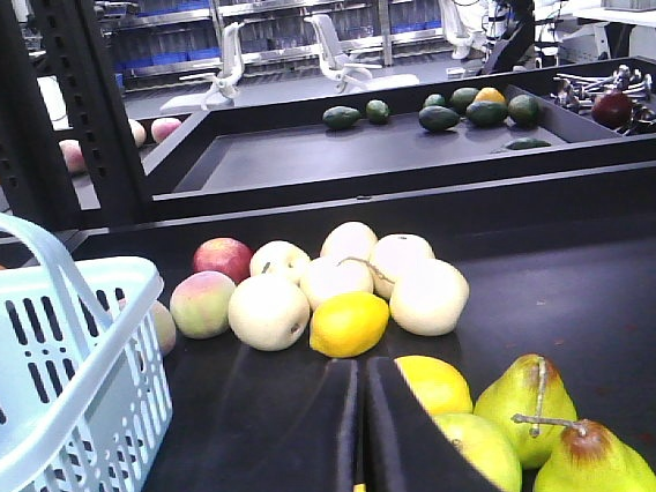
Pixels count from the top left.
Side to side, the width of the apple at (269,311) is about 3.3 inches.
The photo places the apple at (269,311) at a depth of 23.3 inches.
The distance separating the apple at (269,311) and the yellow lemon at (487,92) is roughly 39.9 inches.
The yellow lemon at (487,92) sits 55.0 inches from the camera.
